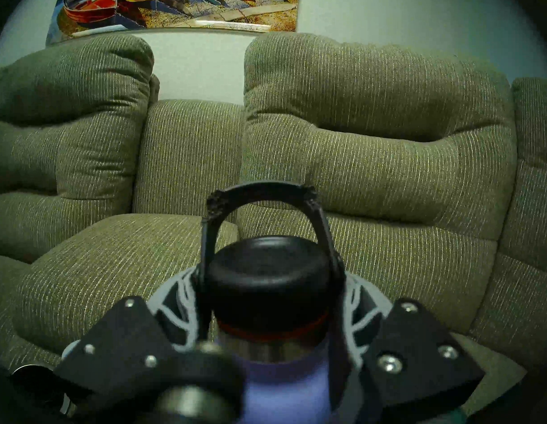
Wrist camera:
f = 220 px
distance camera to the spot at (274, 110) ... 507 mm
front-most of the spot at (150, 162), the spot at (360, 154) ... the spot at (360, 154)
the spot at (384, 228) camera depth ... 463 mm
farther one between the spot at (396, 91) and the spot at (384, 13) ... the spot at (384, 13)
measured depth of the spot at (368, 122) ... 482 mm
